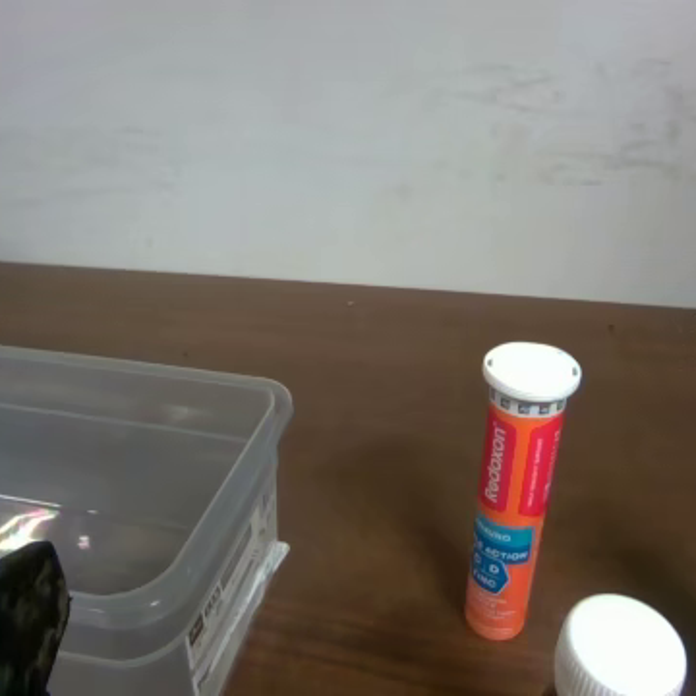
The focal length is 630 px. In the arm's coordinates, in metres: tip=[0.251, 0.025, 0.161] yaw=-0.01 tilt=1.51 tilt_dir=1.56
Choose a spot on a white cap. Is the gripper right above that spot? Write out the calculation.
White cap: pixel (619, 656)
Going straight down, the gripper lands: below the picture
Offset right in the picture ≈ 0.061 m
Offset up in the picture ≈ 0.030 m
Picture right, in the arm's axes = (cos(yaw), sin(yaw)) = (cos(-0.01), sin(-0.01)) = (1.000, -0.010)
Picture up, in the arm's axes = (-sin(yaw), cos(yaw)) = (0.010, 1.000)
Move = offset right × picture right + offset up × picture up = 0.061 × (1.000, -0.010) + 0.030 × (0.010, 1.000) = (0.061, 0.029) m
Target = tip + move = (0.251, 0.025) + (0.061, 0.029) = (0.312, 0.054) m
Distance to move = √(0.061² + 0.029²) = 0.068 m
Lined up (within 0.02 m)? 0.068 ≥ 0.02, so no
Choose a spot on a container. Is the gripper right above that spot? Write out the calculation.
Container: pixel (534, 376)
Going straight down, the gripper lands: below the picture
Offset right in the picture ≈ 0.058 m
Offset up in the picture ≈ 0.122 m
Picture right, in the arm's axes = (cos(yaw), sin(yaw)) = (cos(-0.01), sin(-0.01)) = (1.000, -0.010)
Picture up, in the arm's axes = (-sin(yaw), cos(yaw)) = (0.010, 1.000)
Move = offset right × picture right + offset up × picture up = 0.058 × (1.000, -0.010) + 0.122 × (0.010, 1.000) = (0.059, 0.121) m
Target = tip + move = (0.251, 0.025) + (0.059, 0.121) = (0.310, 0.146) m
Distance to move = √(0.059² + 0.121²) = 0.135 m
Lined up (within 0.02 m)? 0.135 ≥ 0.02, so no
